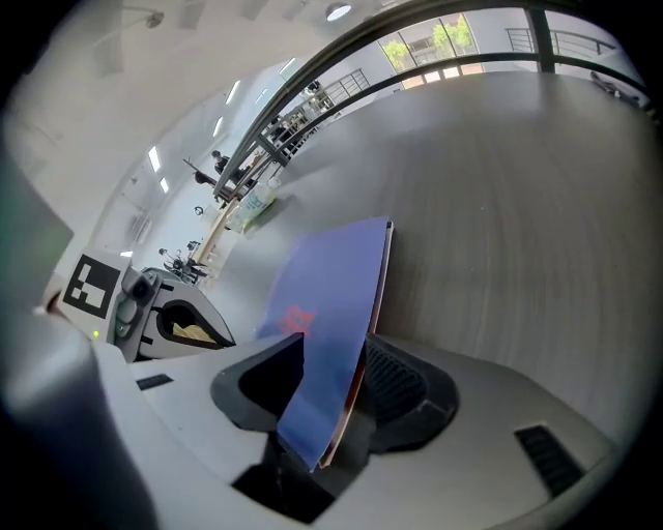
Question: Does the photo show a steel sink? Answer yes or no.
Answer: No.

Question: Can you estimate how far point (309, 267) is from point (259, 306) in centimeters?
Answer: 12.2

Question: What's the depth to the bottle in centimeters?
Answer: 41.9

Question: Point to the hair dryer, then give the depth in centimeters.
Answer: No hair dryer visible.

